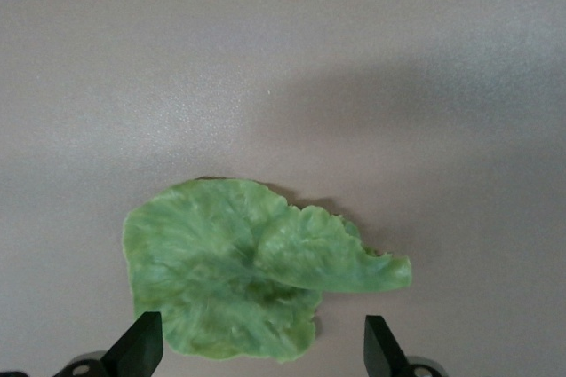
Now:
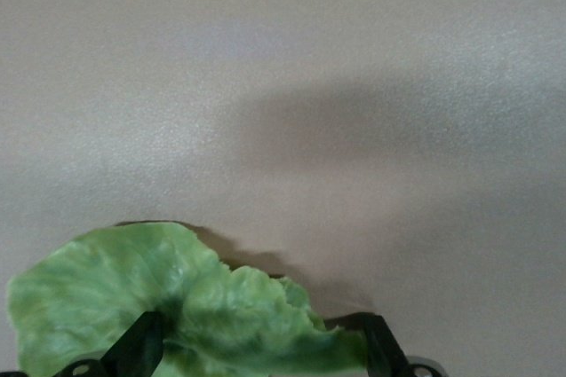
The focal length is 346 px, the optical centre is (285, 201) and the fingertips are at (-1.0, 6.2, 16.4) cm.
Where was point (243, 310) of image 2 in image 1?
[311, 242]
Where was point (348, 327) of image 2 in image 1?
[395, 253]
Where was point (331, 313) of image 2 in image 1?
[379, 243]
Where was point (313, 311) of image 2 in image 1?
[363, 243]
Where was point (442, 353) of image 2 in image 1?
[469, 277]
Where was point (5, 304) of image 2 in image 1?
[121, 238]
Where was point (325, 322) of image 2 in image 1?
[375, 250]
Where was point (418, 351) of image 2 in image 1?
[450, 275]
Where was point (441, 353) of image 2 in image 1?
[468, 277]
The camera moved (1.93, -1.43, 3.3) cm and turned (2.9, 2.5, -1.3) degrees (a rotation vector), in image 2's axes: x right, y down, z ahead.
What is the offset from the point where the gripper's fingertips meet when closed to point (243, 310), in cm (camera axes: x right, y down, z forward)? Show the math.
In image 1: (311, 242)
Lens distortion: small
Corrected for the turn = (311, 242) rotated by (-2.9, -2.5, 1.3) degrees = (295, 260)
Shift in x = 295 - 243 = 52 px
Pixels from centre = 295 - 285 = 10 px
Depth = (focal length * move right - pixels from centre * move ahead) / shift = (346 * 1.93 - 10 * 3.3) / 52 = (667.78 - 33) / 52 = 634.78 / 52 = 12.2 cm
Right of the camera = (x - centre x) * depth / focal length = (243 - 285) * 12.2 / 346 = -1.5 cm
Down from the camera = (y - centre y) * depth / focal length = (310 - 201) * 12.2 / 346 = 3.8 cm
Offset = (right, down, depth) - fingertips = (-1.5, 3.8, 12.2) - (-1.0, 6.2, 16.4) = (-0.5, -2.4, -4.2) cm
Between the fingers? no
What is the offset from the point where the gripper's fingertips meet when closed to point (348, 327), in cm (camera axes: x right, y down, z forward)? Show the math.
In image 1: (395, 253)
Lens distortion: small
Corrected for the turn = (395, 253) rotated by (-2.9, -2.5, 1.3) degrees = (378, 273)
Shift in y = 273 - 327 = -54 px
Pixels from centre = 273 - 201 = 72 px
Depth = (focal length * move down - pixels from centre * move ahead) / shift = (346 * (-1.43) - 72 * 3.3) / (-54) = (-494.78 - 237.6) / (-54) = -732.38 / (-54) = 13.6 cm
Right of the camera = (x - centre x) * depth / focal length = (348 - 285) * 13.6 / 346 = 2.5 cm
Down from the camera = (y - centre y) * depth / focal length = (327 - 201) * 13.6 / 346 = 5.0 cm
Offset = (right, down, depth) - fingertips = (2.5, 5.0, 13.6) - (-1.0, 6.2, 16.4) = (3.5, -1.2, -2.8) cm
Between the fingers? maybe
